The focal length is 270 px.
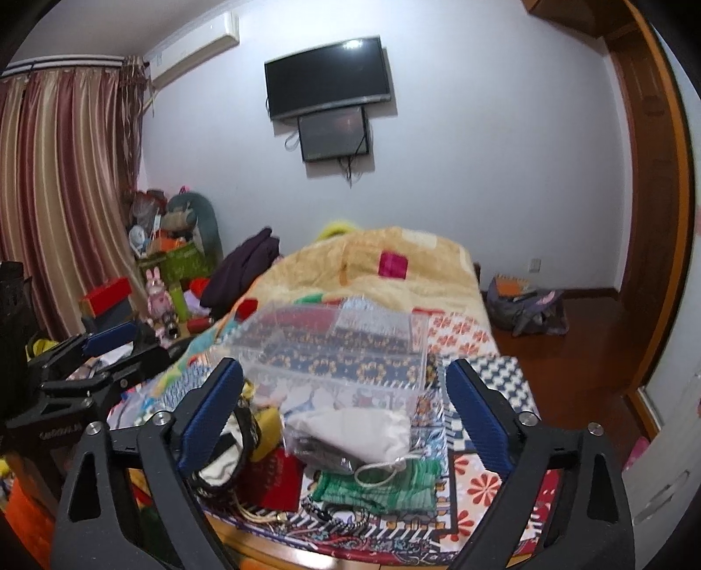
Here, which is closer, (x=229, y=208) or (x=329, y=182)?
(x=329, y=182)

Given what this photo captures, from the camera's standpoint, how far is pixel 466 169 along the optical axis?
4.362 feet

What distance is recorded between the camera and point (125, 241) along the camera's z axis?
148.7cm

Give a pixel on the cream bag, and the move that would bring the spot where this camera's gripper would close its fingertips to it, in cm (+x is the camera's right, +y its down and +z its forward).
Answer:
(224, 461), offset (-10.7, 11.5, 6.1)

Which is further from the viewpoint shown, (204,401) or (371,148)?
(371,148)

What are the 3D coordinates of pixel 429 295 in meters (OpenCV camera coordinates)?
(0.231, 0.013, 0.702)

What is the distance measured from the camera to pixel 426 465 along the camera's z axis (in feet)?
0.672

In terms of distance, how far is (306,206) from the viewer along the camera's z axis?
5.377 ft

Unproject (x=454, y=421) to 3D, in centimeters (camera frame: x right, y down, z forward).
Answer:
(13.4, 15.6, 27.8)

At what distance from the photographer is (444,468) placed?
0.725 ft

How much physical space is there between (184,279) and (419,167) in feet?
4.828

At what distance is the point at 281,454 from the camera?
0.782ft

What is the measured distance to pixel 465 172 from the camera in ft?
4.395

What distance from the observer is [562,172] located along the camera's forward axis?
114.9 centimetres

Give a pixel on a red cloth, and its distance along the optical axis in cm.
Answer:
(281, 478), 21.3 cm

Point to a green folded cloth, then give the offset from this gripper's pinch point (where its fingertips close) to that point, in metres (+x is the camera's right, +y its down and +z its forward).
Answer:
[382, 491], offset (0.032, 0.131, 0.051)

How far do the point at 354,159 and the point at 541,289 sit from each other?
1.287 m

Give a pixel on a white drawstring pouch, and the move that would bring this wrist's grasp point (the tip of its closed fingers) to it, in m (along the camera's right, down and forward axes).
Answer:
(351,430), offset (0.006, 0.075, 0.068)

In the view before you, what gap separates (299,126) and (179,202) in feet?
3.488

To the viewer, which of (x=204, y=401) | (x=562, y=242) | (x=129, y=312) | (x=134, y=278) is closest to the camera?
(x=204, y=401)

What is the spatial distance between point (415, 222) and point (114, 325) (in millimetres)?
1723

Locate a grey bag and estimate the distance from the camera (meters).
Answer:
[526, 307], 1.165 meters
